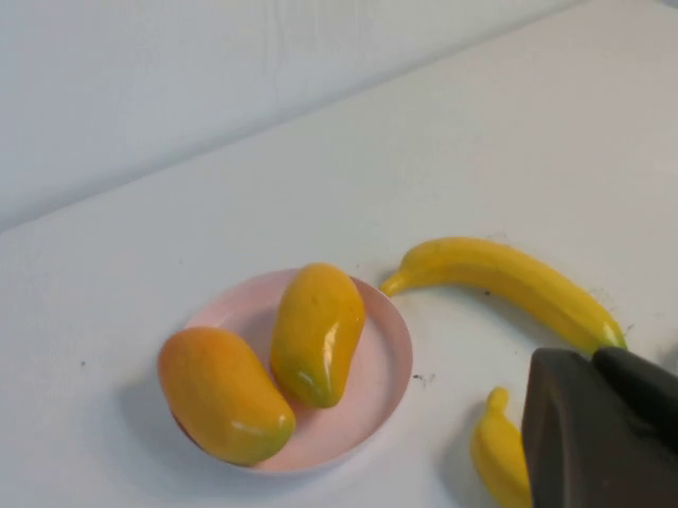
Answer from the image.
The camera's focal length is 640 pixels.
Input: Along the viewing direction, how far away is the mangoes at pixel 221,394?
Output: roughly 40.8 centimetres
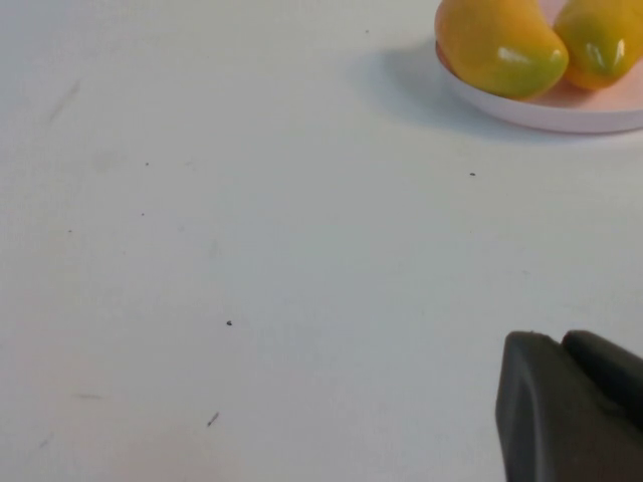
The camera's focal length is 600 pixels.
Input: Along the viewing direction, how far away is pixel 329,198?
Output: roughly 30.7 centimetres
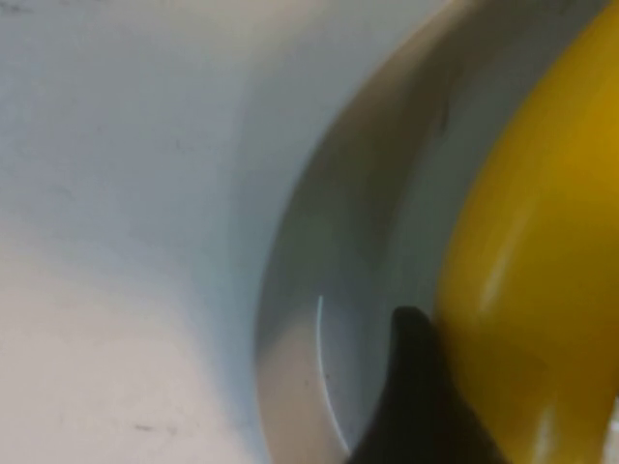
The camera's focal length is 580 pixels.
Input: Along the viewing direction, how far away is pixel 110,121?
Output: roughly 12.3 centimetres
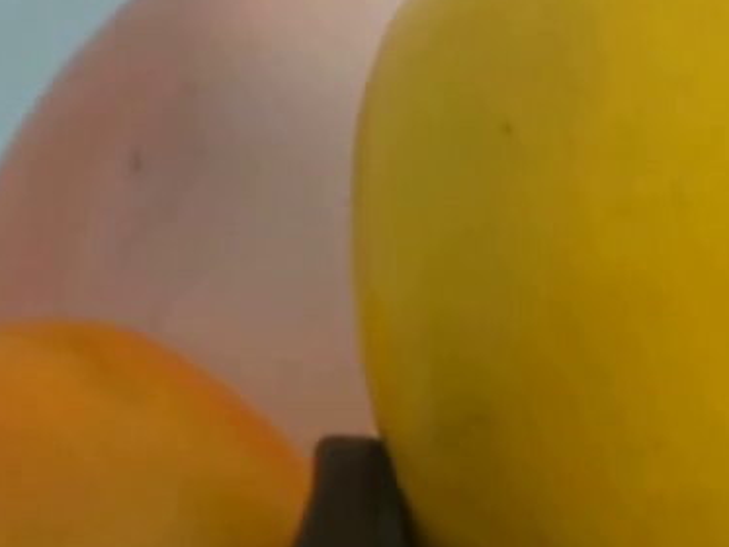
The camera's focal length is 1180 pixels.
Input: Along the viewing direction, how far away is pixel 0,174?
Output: roughly 17.2 centimetres
